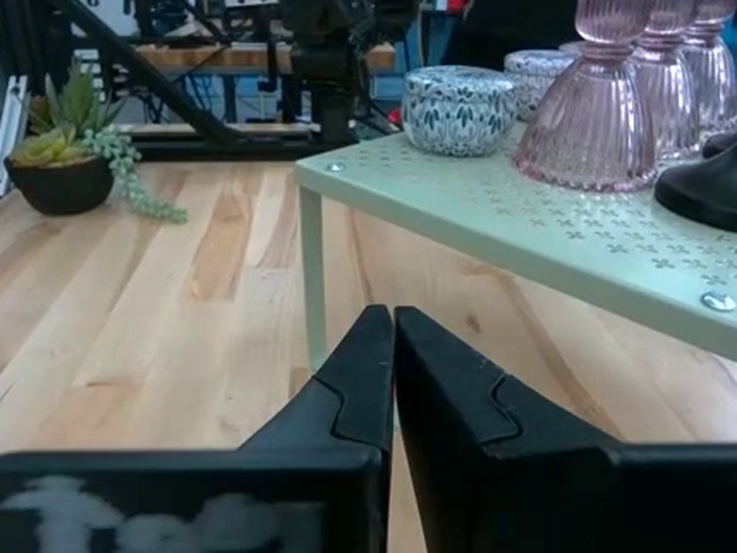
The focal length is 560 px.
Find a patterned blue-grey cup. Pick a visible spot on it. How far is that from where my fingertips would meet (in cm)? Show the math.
Where the fingertips would meet: at (405, 340), depth ~ 10.9 cm
Patterned blue-grey cup: at (461, 103), depth ~ 28.2 cm
Forward = object depth - fingertip depth = 28.2 - 10.9 = 17.3 cm
Right of the fingertips ~ 4.5 cm
Down from the fingertips ~ -8.9 cm
Total distance = sqrt(forward**2 + right**2 + down**2) = sqrt(17.3**2 + 4.5**2 + (-8.9)**2) = 20.0 cm
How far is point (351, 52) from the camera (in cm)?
63.6
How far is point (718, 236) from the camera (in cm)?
21.0
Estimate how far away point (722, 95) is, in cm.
35.5
